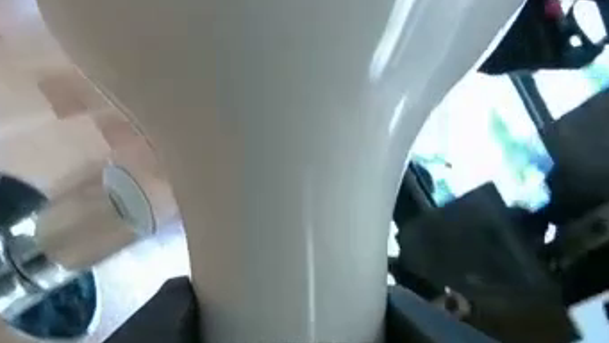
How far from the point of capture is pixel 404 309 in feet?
0.297

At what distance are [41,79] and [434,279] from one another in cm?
36.5

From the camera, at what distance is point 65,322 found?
27.2 cm

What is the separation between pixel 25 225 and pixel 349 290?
22.4cm

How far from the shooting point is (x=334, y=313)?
88 millimetres

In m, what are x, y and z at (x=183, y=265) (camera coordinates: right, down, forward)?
(-0.107, 0.082, 0.494)

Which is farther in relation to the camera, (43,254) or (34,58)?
(34,58)

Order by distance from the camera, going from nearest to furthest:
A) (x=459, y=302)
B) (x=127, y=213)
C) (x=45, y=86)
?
(x=459, y=302) < (x=127, y=213) < (x=45, y=86)

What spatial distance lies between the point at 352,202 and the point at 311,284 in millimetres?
14

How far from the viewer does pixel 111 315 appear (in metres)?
0.350

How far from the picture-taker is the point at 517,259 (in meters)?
0.193

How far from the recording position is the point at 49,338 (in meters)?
0.259

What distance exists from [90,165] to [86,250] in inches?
7.44

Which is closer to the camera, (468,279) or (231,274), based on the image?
(231,274)

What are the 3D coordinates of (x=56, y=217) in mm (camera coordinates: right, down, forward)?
(-116, 21, 257)

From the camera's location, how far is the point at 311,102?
8.5cm

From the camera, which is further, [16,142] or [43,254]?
[16,142]

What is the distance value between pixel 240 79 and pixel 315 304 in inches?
1.39

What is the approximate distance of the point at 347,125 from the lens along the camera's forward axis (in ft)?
0.289

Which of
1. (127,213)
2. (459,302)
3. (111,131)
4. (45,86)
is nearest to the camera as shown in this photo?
(459,302)

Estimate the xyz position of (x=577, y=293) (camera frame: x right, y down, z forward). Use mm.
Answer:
(85, 39, 194)

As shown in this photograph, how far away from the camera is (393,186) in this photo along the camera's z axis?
9.8 centimetres
